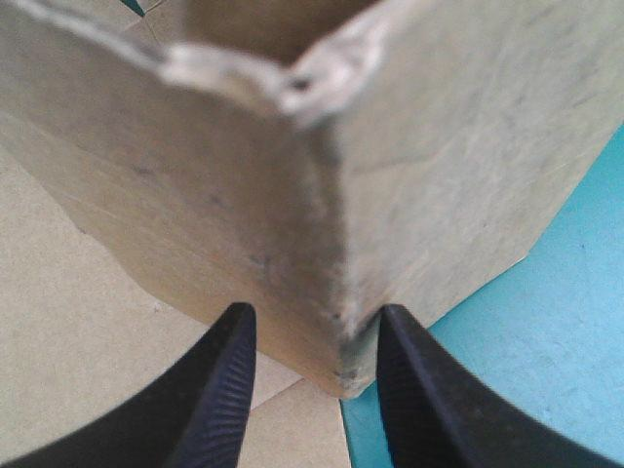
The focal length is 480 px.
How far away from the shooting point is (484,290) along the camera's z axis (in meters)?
0.214

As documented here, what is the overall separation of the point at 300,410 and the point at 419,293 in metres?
0.102

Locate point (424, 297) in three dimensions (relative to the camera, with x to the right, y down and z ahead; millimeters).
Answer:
(35, 27, 148)

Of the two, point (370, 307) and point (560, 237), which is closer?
point (370, 307)

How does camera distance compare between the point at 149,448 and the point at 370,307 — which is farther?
the point at 370,307

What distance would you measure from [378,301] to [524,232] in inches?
3.06

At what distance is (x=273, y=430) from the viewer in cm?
21.2

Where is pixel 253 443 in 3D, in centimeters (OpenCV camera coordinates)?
(-2.5, 10.1, 21.1)

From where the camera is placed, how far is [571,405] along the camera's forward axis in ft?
0.625

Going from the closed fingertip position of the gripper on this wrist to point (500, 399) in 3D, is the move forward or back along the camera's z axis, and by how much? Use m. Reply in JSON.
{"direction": "back", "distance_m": 0.043}

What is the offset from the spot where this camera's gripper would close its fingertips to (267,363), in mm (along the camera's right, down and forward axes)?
(-21, 38, 100)

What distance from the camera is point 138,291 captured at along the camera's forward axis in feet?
0.842

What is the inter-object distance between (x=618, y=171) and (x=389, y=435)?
18.0cm

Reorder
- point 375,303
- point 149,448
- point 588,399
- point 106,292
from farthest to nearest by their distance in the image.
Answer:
1. point 106,292
2. point 588,399
3. point 375,303
4. point 149,448

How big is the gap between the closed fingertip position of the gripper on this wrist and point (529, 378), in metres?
0.121

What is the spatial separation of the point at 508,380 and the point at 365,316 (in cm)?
11.1

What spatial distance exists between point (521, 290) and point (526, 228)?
0.054 metres

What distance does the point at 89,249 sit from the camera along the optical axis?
275mm

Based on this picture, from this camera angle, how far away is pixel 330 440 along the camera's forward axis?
0.206 metres

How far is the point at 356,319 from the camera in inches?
4.64

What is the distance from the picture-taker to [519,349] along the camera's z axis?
0.663ft

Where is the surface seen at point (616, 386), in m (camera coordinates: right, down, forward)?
(0.119, 0.068, 0.189)

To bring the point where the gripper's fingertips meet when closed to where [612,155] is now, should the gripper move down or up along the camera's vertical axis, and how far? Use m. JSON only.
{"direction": "up", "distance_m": 0.058}

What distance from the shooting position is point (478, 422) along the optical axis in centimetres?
7.1

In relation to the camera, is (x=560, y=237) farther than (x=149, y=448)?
Yes

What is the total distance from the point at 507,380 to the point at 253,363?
12.9 centimetres

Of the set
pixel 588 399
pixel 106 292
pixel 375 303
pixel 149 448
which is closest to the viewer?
pixel 149 448
